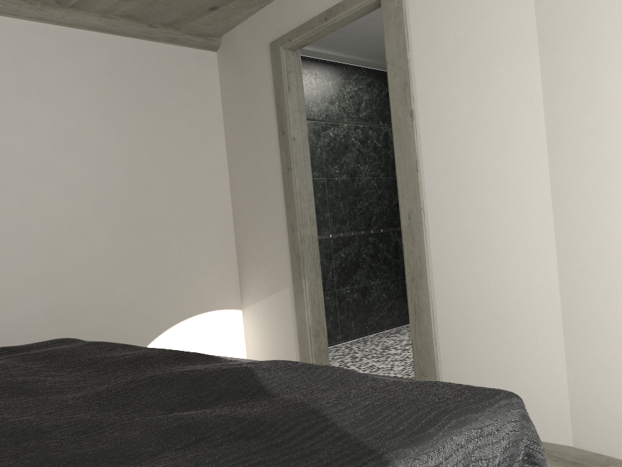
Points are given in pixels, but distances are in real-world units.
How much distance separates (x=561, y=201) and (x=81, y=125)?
3.38m

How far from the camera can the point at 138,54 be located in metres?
4.99

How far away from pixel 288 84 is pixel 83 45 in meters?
1.47

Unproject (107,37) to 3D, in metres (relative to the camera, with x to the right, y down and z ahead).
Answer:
(-1.45, -1.43, 4.85)

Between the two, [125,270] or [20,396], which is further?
[125,270]

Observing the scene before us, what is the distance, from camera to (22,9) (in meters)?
4.40

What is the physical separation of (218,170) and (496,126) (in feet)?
9.51

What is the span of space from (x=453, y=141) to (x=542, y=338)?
110 centimetres

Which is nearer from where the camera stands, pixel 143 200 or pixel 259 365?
pixel 259 365

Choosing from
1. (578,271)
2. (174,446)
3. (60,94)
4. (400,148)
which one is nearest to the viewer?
(174,446)

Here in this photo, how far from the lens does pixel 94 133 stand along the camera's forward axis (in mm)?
4742

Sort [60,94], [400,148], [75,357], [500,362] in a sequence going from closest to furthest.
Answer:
[75,357], [500,362], [400,148], [60,94]

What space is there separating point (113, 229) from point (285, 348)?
1513mm

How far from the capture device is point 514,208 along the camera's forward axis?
2981mm

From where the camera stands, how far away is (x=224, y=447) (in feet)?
3.58

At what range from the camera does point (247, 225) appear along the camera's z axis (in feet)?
17.2

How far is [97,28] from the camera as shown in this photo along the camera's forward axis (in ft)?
15.6

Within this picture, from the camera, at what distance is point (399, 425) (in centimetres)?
109

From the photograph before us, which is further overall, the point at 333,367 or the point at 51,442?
the point at 333,367

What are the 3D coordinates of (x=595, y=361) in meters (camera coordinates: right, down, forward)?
(1.28, 0.58, 2.69)

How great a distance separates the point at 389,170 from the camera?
6.82 m

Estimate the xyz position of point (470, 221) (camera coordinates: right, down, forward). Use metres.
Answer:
(0.82, -0.06, 3.18)

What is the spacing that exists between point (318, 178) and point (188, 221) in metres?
1.46
